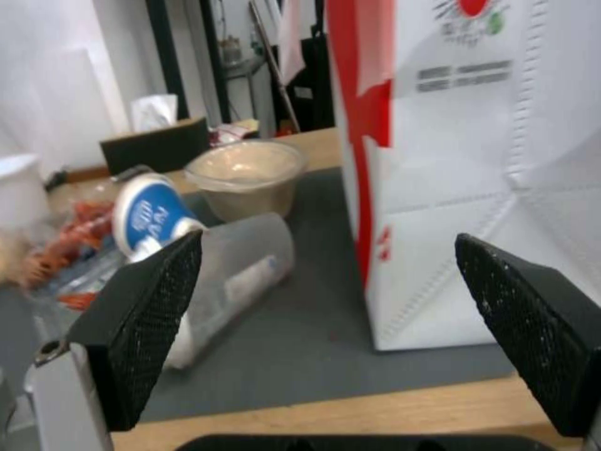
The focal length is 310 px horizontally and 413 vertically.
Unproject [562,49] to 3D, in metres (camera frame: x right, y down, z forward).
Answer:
(0.138, -0.070, 0.158)

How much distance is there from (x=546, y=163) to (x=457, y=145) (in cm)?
5.3

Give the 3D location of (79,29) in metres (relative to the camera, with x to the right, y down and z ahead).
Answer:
(-0.535, -0.357, 0.726)

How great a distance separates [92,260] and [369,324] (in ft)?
1.260

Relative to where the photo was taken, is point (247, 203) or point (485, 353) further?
point (247, 203)

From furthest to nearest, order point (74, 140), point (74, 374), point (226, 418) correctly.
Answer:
point (74, 140)
point (226, 418)
point (74, 374)

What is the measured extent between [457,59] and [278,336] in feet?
0.732

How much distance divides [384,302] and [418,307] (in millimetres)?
25

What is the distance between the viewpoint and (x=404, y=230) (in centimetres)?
20.9

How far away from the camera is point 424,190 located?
198mm

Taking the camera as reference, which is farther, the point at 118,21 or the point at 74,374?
the point at 118,21

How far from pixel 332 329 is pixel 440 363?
0.093 metres

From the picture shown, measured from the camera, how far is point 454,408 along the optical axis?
0.694 feet

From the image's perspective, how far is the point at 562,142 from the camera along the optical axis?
0.175 meters

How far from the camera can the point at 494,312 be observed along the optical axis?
0.317ft

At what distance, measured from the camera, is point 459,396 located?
217 millimetres

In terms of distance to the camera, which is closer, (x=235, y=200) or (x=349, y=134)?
(x=349, y=134)

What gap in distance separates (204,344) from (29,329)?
250mm

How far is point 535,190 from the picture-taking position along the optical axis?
7.38 inches

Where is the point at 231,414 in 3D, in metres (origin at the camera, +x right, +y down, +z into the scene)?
(-0.054, 0.111, 0.236)

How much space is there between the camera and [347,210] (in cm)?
45.1

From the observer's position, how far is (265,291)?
0.345 metres

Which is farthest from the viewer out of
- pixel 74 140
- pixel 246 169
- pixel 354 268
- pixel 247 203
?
pixel 74 140
